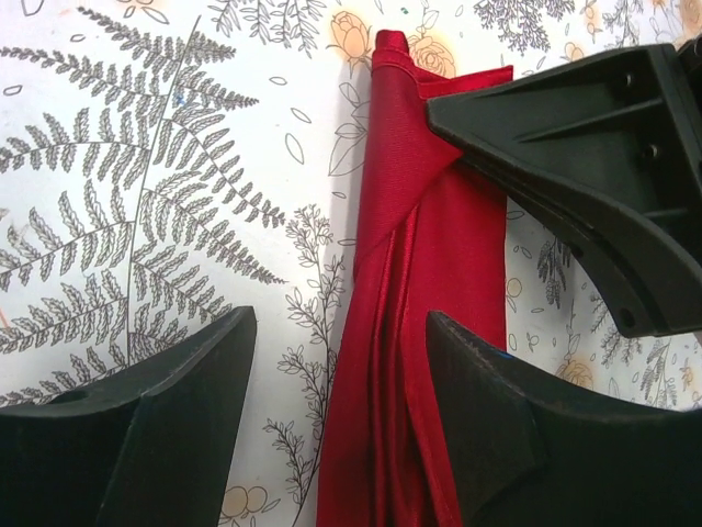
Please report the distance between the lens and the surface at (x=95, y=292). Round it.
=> 13 cm.
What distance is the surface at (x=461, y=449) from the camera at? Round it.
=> 11 cm.
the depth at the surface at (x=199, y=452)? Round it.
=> 10 cm.
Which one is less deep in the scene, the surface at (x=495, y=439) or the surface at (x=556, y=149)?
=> The surface at (x=495, y=439).
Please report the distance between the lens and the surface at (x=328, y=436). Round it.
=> 16 cm.
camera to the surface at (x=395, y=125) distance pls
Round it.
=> 16 cm.
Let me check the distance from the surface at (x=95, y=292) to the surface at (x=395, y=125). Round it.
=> 12 cm.
